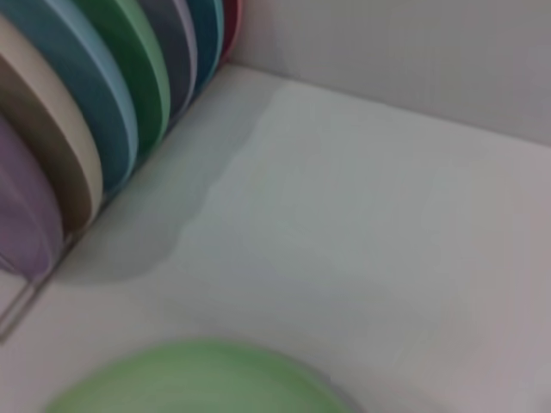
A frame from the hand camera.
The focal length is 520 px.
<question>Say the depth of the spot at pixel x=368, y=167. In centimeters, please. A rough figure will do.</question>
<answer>38 centimeters.</answer>
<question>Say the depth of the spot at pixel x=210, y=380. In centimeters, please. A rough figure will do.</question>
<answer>29 centimeters.</answer>
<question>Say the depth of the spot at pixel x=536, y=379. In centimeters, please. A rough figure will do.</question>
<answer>28 centimeters.</answer>
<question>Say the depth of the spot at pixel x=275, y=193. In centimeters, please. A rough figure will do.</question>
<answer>38 centimeters.</answer>
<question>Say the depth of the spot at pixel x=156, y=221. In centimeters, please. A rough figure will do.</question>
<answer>37 centimeters.</answer>
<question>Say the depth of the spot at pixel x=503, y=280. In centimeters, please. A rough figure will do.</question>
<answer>32 centimeters.</answer>
